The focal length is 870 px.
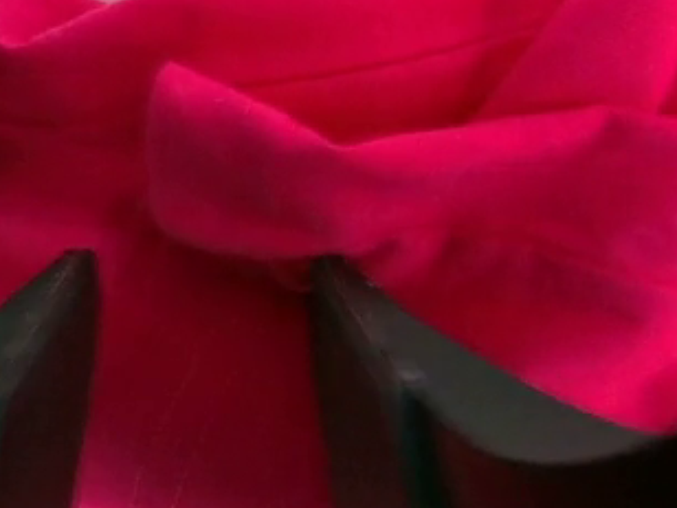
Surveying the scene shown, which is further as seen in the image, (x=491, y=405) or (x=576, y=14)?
(x=576, y=14)

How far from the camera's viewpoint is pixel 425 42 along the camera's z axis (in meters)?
0.138

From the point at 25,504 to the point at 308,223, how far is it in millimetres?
60

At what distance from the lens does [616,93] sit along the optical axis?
0.131 m

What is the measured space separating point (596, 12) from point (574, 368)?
54 millimetres

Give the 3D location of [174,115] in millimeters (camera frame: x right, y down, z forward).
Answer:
(-25, -21, 130)

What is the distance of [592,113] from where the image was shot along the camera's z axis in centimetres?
13.1

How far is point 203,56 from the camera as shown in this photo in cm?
13.6

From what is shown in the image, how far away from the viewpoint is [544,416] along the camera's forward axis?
79 mm

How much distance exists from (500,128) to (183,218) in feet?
0.165

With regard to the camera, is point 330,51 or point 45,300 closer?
point 45,300

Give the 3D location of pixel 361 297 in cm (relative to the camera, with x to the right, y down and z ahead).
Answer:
(0.3, 0.5, 11.7)

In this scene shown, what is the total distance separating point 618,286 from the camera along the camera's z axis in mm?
140

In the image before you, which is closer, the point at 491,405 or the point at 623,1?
the point at 491,405

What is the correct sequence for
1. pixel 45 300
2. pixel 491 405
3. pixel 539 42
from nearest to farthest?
pixel 491 405, pixel 45 300, pixel 539 42

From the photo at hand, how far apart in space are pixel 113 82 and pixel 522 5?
6.6 centimetres

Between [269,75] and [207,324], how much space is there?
0.044 m

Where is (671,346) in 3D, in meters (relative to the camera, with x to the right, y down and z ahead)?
(0.049, 0.013, 0.142)

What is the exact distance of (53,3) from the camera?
14.1cm

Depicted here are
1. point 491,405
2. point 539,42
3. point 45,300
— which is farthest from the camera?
point 539,42

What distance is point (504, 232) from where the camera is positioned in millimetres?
140

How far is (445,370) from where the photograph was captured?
9.3 centimetres

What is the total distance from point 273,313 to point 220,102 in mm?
40
